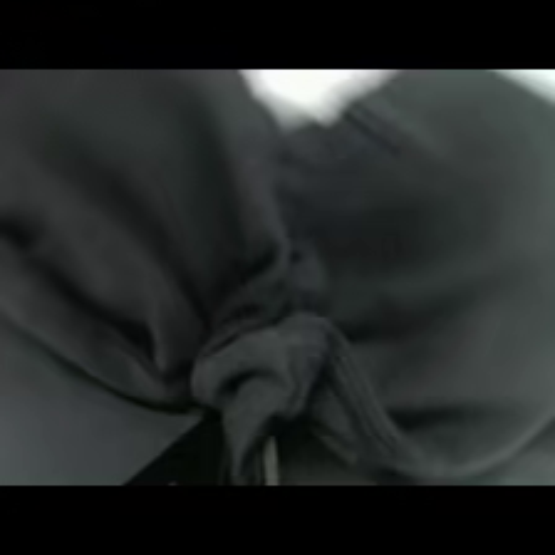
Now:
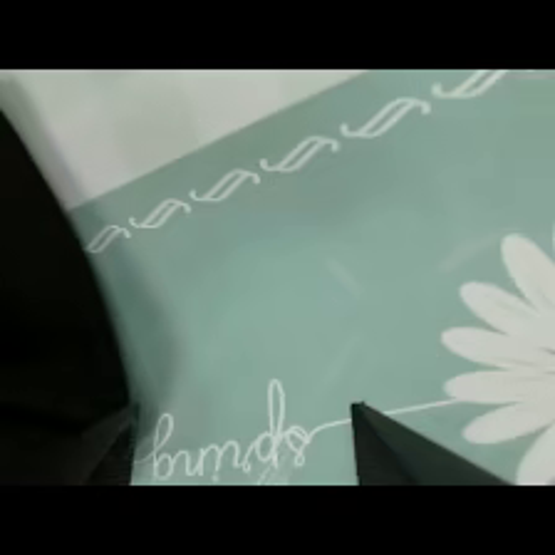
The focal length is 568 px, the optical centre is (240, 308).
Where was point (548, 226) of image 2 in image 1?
out of view
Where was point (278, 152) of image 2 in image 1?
out of view
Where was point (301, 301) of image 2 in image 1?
out of view
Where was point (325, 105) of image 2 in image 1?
out of view
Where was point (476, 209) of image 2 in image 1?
out of view
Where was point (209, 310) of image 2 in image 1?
out of view
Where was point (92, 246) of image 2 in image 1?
out of view
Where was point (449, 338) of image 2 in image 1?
out of view
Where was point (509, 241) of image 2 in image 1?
out of view
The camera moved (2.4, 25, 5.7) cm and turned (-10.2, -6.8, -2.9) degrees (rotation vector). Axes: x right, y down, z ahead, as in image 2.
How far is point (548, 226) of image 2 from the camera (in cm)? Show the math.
Match in image 1: out of view, so can't triangulate
Depth by eye ≈ 20.0 cm
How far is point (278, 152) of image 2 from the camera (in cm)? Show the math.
Match in image 1: out of view, so can't triangulate
Depth by eye ≈ 23.5 cm
